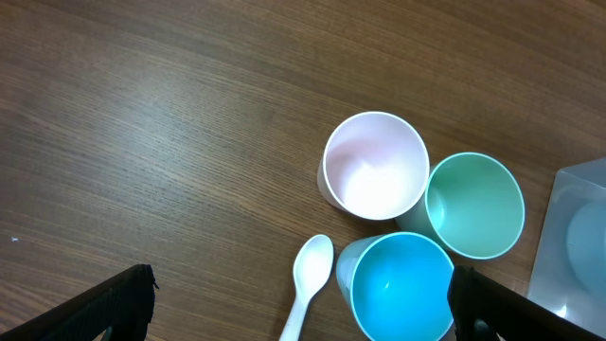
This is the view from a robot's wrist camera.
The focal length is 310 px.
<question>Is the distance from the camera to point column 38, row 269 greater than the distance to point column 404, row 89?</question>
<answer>No</answer>
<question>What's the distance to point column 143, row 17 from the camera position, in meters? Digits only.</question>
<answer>0.296</answer>
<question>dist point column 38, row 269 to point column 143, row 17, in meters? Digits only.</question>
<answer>0.243</answer>
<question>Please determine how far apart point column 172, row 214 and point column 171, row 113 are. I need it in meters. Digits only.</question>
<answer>0.093</answer>
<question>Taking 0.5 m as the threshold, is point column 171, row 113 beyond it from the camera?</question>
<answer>No</answer>
